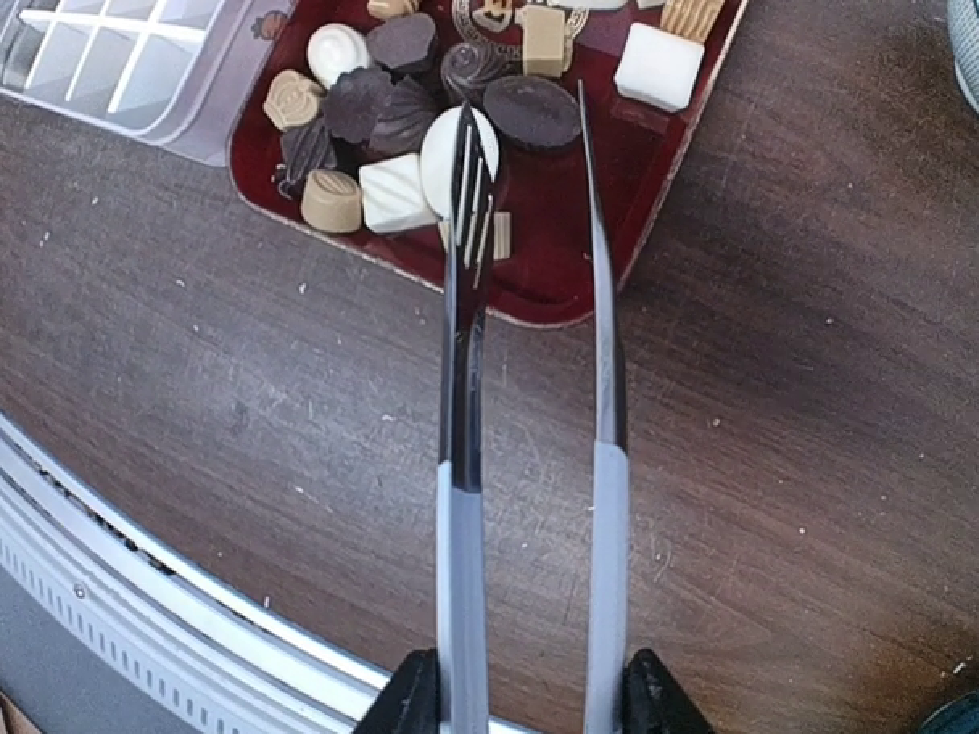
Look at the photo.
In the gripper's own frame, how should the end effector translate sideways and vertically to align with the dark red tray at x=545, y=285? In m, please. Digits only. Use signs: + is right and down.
(0.01, -0.04)
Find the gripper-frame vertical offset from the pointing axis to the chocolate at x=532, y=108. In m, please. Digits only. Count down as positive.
-0.10
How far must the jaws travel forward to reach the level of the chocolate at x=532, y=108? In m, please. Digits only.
0.13
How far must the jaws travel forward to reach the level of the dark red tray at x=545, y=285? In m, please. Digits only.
0.13
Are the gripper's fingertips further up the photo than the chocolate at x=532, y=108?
no
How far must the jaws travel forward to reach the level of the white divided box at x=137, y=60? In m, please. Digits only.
0.13
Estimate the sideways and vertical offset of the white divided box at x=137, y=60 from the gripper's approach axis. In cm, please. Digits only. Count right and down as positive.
(-16, -14)
